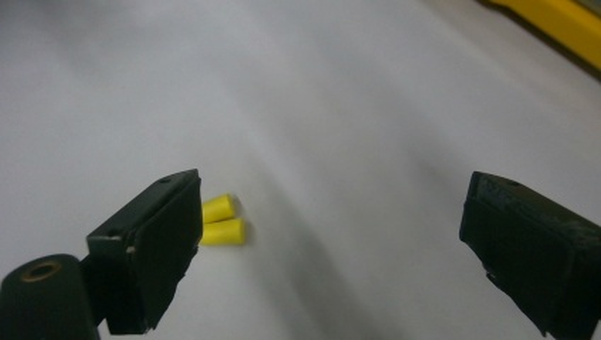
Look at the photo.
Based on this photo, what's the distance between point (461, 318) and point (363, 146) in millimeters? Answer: About 97 mm
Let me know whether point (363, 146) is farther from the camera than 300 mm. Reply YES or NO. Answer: NO
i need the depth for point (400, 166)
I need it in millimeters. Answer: About 171 mm
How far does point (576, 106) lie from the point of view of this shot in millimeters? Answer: About 182 mm
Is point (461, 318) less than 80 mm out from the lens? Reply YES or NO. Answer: NO
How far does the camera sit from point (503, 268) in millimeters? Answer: About 79 mm
